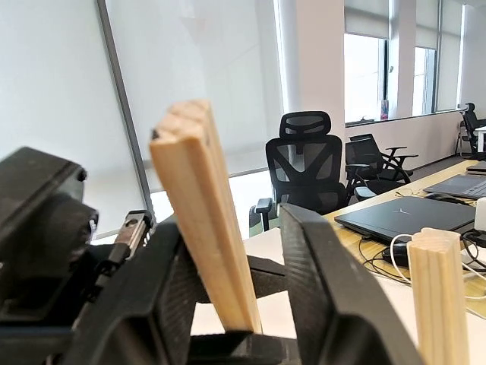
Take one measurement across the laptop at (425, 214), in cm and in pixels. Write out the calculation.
True span ~ 36.0 cm
Opposite edges: (351, 228), (469, 206)
Apparent span = sqrt((469 - 351)**2 + (228 - 206)**2) = 120 px
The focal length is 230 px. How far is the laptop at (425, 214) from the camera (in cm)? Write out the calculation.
Distance = focal length * true span / apparent span = 230 * 36.0 / 120 = 69.0 cm
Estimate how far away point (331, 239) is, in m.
0.072
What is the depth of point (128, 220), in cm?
12.3
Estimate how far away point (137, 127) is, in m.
1.395
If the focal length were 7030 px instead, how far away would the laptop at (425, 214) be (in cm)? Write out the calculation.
Distance = focal length * true span / apparent span = 7030 * 36.0 / 120 = 2109.0 cm
